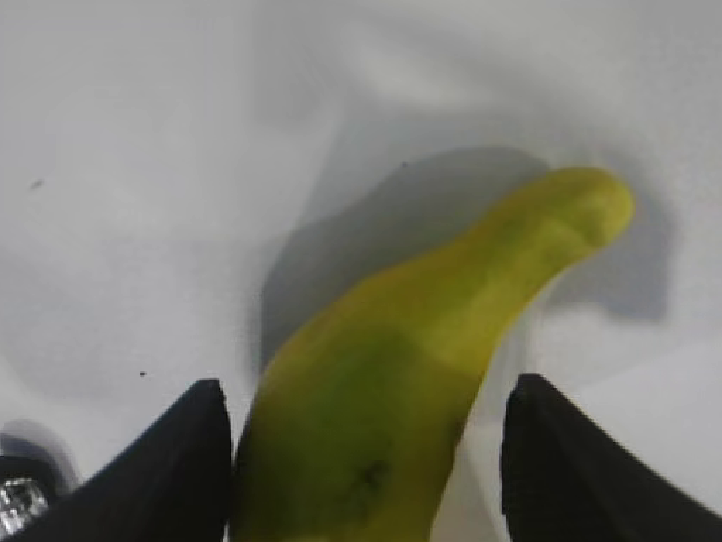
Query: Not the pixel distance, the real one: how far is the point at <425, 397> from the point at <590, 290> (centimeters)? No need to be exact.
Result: Somewhere around 4 centimeters.
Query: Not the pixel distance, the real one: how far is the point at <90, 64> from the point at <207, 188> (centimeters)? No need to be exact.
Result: Somewhere around 3 centimeters.
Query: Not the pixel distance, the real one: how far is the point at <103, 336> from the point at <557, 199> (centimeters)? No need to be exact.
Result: Somewhere around 9 centimeters.
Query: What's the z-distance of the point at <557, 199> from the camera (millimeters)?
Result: The depth is 105 millimeters.
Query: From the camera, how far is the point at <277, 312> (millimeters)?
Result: It's roughly 130 millimeters from the lens.
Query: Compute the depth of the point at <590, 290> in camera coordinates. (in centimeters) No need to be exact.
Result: The depth is 12 centimeters.
